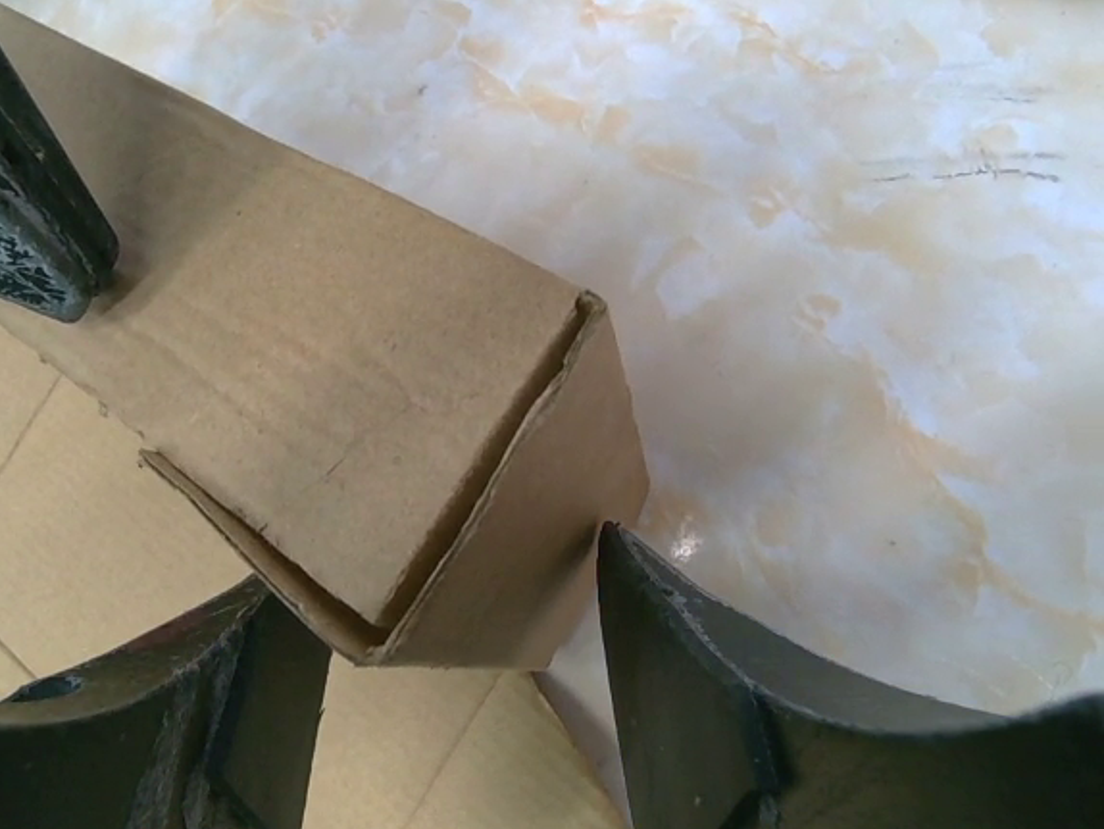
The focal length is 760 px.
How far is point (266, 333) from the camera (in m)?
0.108
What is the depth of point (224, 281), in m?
0.113
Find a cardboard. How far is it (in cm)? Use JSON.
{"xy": [387, 404], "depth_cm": 9.8}
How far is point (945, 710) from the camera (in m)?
0.070
